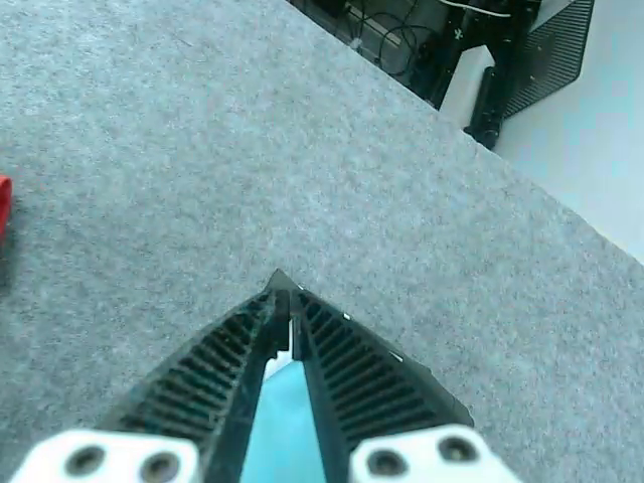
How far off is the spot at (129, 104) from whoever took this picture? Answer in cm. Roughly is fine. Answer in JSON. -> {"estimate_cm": 29}
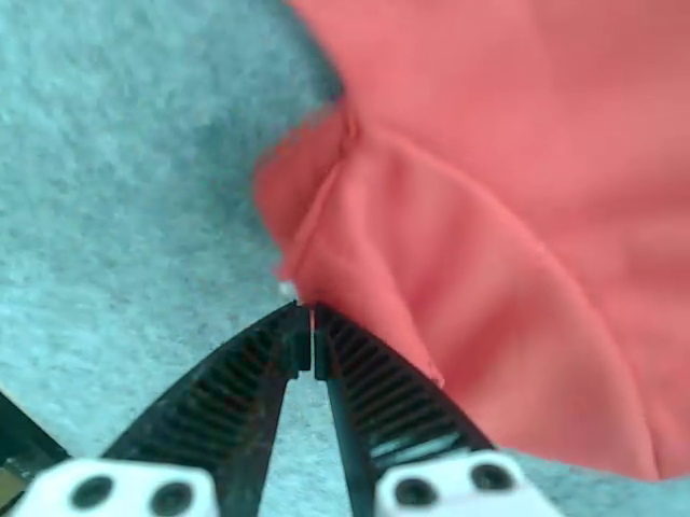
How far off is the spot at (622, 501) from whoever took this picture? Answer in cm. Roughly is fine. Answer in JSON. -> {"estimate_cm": 19}
